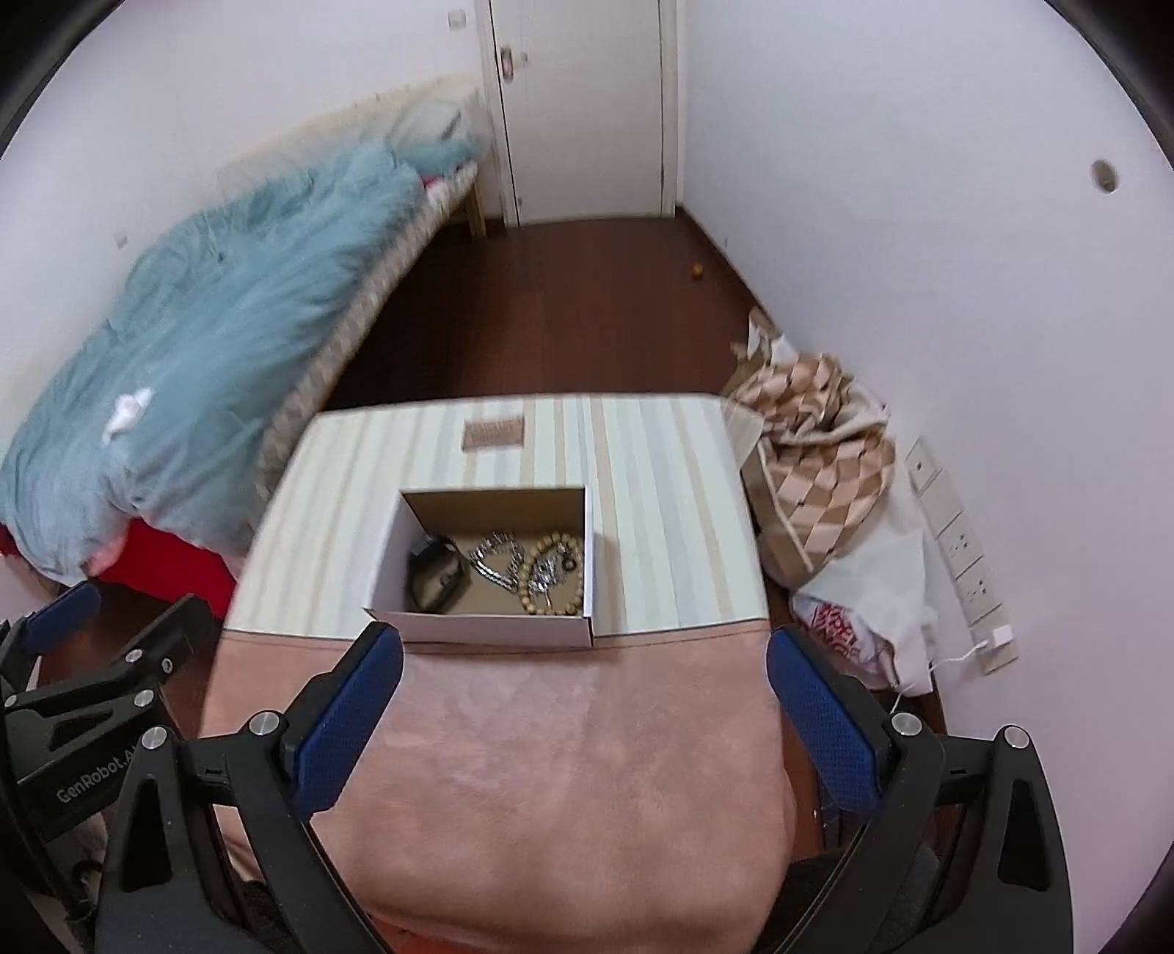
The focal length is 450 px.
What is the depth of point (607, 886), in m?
0.249
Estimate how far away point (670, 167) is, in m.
1.885
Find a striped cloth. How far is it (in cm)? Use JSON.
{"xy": [658, 465], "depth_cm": 48.8}
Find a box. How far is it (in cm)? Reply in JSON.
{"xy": [438, 508], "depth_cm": 41.2}
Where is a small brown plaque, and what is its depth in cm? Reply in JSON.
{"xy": [483, 435], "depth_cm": 53.0}
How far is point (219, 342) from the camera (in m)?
0.497
